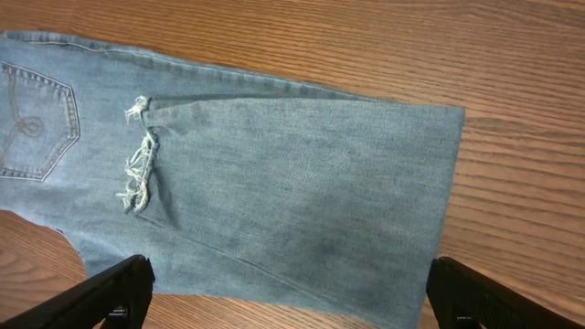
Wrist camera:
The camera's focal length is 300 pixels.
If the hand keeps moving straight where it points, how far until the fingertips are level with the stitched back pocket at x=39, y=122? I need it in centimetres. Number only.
26.7
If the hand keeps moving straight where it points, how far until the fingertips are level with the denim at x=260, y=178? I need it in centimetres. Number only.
18.5
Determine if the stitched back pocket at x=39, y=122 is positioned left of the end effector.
Yes.
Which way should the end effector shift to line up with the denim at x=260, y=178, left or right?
left
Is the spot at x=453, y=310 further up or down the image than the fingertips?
Down.
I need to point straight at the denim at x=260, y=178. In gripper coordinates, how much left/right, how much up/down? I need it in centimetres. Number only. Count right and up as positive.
-2.9, -6.3
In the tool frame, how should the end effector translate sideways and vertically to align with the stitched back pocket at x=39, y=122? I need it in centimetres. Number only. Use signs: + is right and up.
-30.3, -3.1
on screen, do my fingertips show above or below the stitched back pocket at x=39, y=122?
Below.
